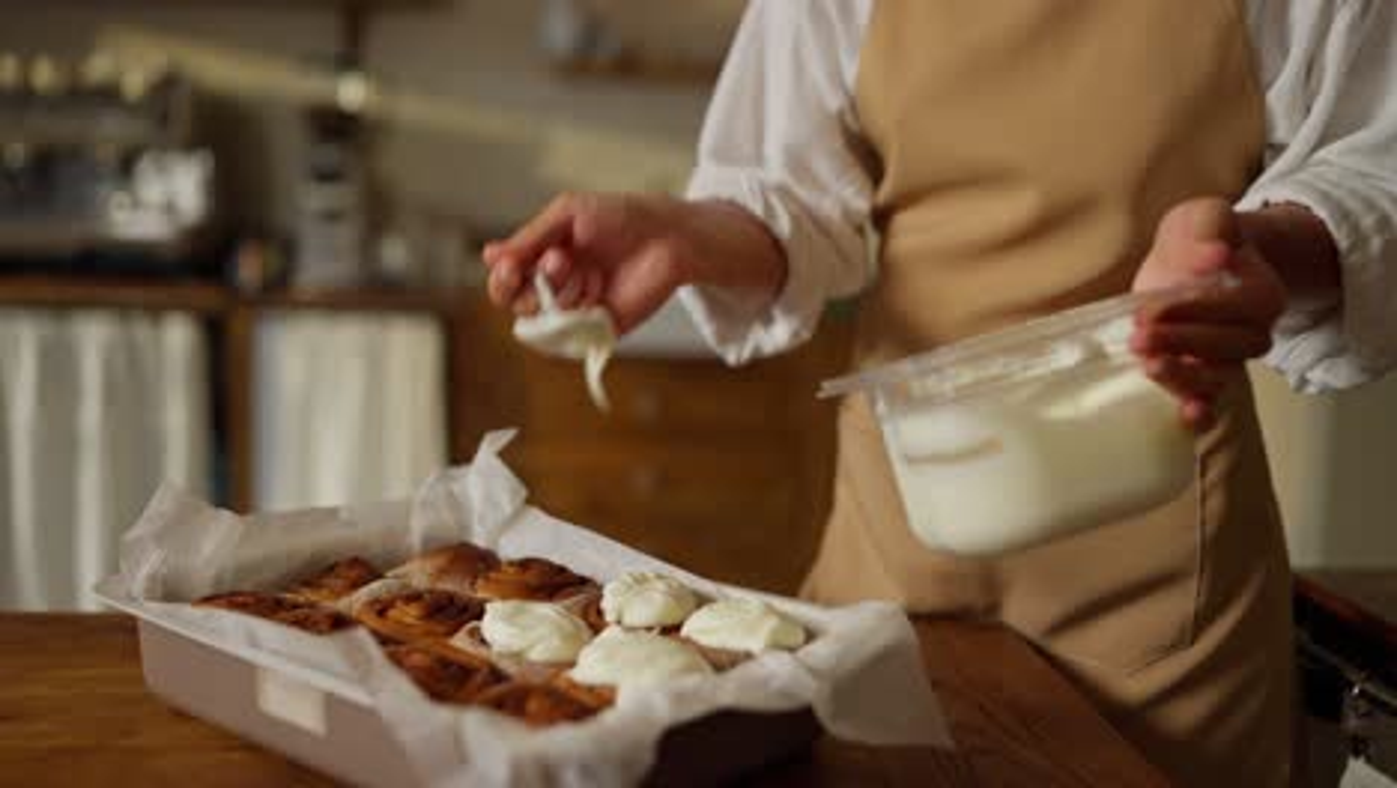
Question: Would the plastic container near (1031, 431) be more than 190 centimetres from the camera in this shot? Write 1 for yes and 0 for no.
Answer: 0

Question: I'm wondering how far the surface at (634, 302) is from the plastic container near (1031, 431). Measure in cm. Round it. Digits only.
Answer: 30

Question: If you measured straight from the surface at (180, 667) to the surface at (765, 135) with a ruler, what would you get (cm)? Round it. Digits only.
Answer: 63

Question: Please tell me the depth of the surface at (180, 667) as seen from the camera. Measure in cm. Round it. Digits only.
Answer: 135

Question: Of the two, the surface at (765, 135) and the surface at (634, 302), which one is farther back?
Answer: surface at (765, 135)

